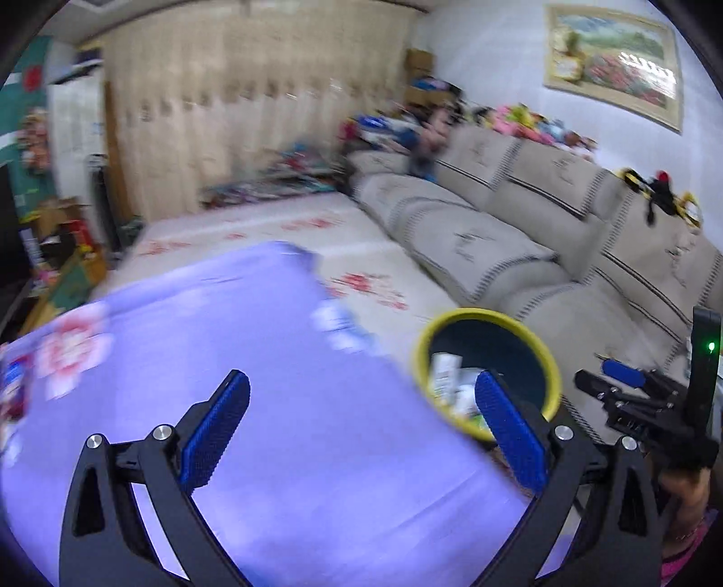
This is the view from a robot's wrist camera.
Of point (287, 93) and point (169, 411), the camera is farther from point (287, 93).
Seen from the camera, of point (125, 290) and point (379, 163) the further one is point (379, 163).
Looking through the camera, point (291, 147) is about 7.9 feet away.
